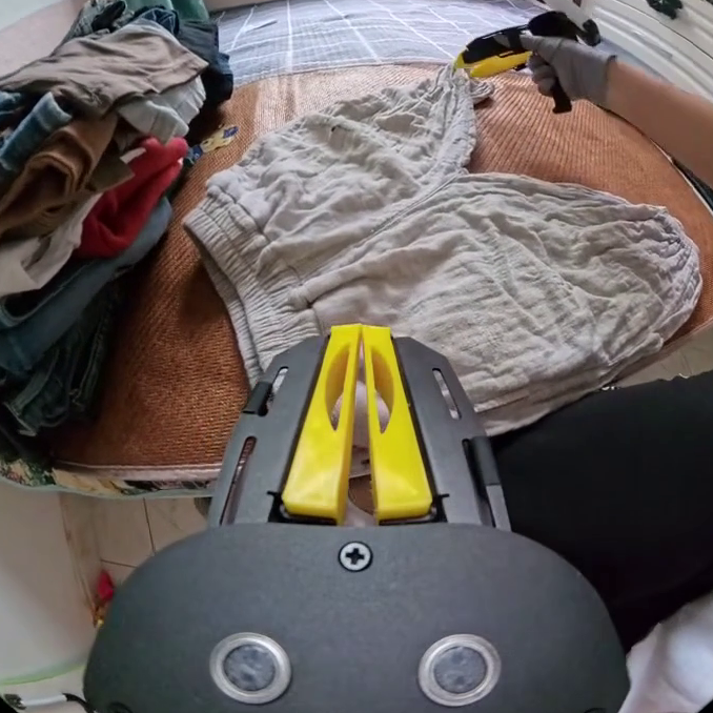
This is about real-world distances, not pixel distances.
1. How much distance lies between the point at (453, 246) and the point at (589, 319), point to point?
Somewhere around 343 mm.
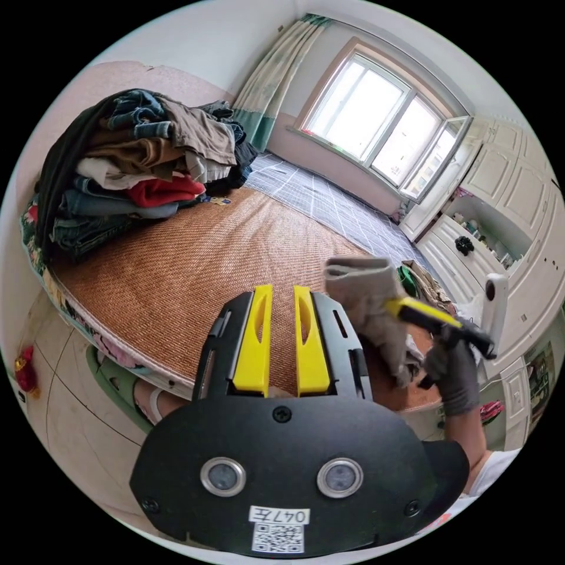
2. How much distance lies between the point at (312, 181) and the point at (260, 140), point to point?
Somewhere around 1852 mm.
